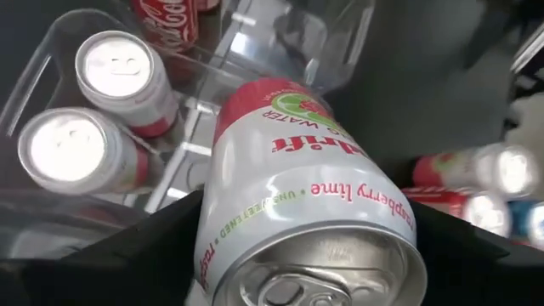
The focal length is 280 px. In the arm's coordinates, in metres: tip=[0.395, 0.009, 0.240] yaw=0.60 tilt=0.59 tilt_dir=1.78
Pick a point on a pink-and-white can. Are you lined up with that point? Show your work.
Pink-and-white can: at (306, 204)
Going straight down, the gripper lands at: (299, 203)
Gap right in the image ≈ -0.013 m (measured parallel to the ground, though from here the point appears right of the landing spot)
Gap up in the image ≈ -0.002 m
Image right, in the arm's axes = (cos(yaw), sin(yaw)) = (cos(0.60), sin(0.60)) = (0.825, 0.565)
Image up, in the arm's axes = (-sin(yaw), cos(yaw)) = (-0.565, 0.825)
Move = gap right * image right + gap up * image up = -0.013 * (0.825, 0.565) + (-0.002) * (-0.565, 0.825) = (-0.010, -0.009) m
New position = tip + move = (0.395, 0.009) + (-0.010, -0.009) = (0.385, 0.000) m
Distance to move = sqrt((-0.010)^2 + (-0.009)^2) = 0.013 m
Lined up (within 0.02 m)? 0.013 < 0.02, so yes
